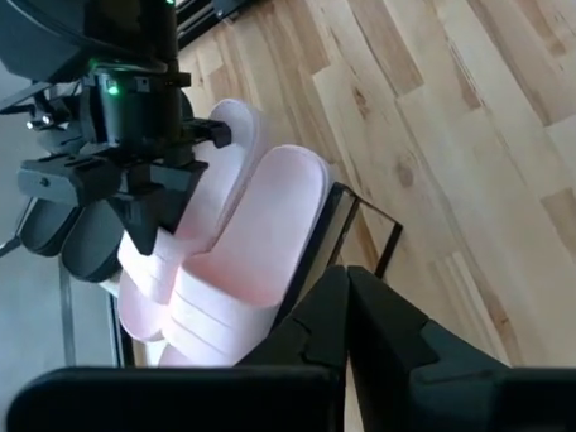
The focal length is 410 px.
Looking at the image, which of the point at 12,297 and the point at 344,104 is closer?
the point at 344,104

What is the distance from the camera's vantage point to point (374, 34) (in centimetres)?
55.0

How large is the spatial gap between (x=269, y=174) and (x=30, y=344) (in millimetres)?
2377

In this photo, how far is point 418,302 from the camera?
0.444m

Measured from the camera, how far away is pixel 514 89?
44.2 centimetres

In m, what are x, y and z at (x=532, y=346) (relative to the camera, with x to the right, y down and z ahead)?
(0.238, 0.127, 0.381)

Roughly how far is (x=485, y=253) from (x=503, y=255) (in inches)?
0.69

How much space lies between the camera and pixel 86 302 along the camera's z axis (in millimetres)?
2063

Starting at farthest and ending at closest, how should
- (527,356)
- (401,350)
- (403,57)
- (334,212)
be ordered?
(403,57) > (527,356) > (334,212) > (401,350)

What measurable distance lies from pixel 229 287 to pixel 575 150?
1.213ft

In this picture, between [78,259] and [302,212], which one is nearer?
[302,212]

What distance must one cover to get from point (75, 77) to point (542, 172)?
42.7 cm

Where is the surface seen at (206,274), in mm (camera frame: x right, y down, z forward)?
(-66, 48, 339)

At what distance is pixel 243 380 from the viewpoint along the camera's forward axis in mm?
34

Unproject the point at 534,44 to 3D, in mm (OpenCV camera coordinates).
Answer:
(279, -194, 441)

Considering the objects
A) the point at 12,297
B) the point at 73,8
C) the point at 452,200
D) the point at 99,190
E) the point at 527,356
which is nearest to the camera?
the point at 73,8

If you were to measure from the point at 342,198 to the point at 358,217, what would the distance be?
0.185m

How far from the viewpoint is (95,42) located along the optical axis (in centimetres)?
22.8

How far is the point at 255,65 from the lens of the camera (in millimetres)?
647

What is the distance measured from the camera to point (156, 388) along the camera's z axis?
3.4 cm

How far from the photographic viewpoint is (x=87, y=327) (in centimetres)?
202.2

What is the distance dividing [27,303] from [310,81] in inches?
92.36
